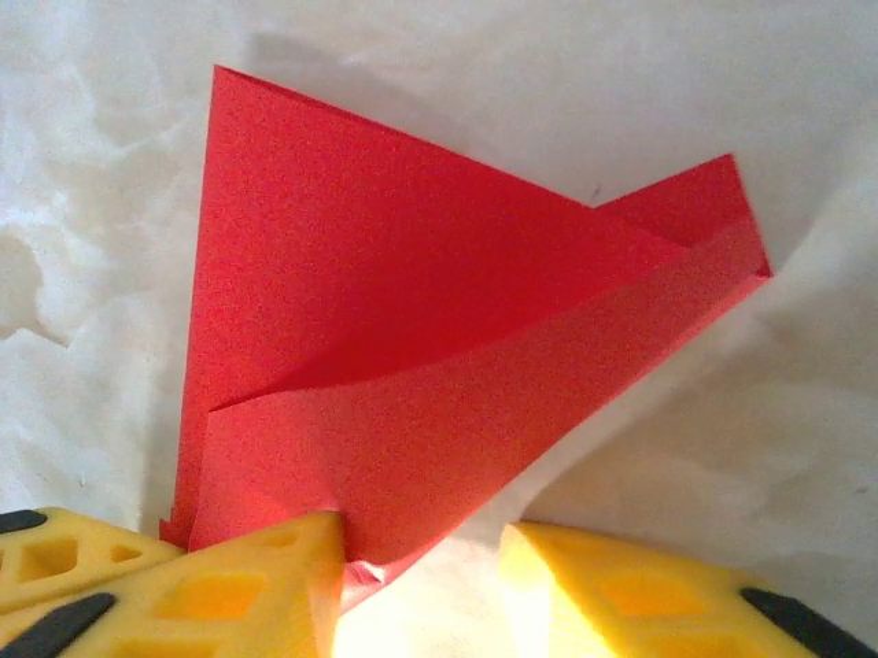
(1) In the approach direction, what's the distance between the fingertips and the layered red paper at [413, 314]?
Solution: Estimated 0.6 cm.
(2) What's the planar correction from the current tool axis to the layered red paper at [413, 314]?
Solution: It's 0.4 cm to the left and 4.0 cm up.
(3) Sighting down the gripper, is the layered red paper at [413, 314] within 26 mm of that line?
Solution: no
